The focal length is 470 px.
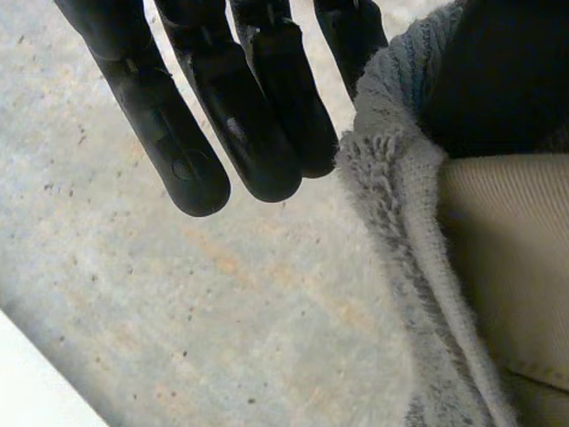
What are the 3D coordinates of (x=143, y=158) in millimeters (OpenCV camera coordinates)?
(-182, -71, 625)

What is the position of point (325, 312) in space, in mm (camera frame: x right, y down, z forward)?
(46, 111, 530)

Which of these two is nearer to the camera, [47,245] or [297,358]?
[297,358]

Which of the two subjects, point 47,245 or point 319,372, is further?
point 47,245

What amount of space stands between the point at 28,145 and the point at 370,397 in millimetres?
552

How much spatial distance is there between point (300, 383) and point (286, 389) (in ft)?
0.052

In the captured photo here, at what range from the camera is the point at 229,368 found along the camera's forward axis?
537 mm

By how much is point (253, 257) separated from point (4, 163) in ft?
1.240

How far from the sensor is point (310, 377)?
0.516m

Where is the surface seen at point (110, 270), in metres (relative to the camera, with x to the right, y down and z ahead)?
(-0.212, 0.070, 0.596)

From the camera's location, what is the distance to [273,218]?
22.39 inches

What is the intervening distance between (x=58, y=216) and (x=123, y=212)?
0.091m

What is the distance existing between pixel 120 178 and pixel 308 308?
11.72 inches

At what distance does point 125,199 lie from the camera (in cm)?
61.5

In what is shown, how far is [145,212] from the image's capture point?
1.986 ft

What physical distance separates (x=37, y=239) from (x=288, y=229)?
0.326 meters

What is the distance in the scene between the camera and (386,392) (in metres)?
0.496

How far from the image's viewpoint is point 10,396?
533mm

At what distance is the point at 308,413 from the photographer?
19.98 inches

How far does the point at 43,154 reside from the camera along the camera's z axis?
0.657m
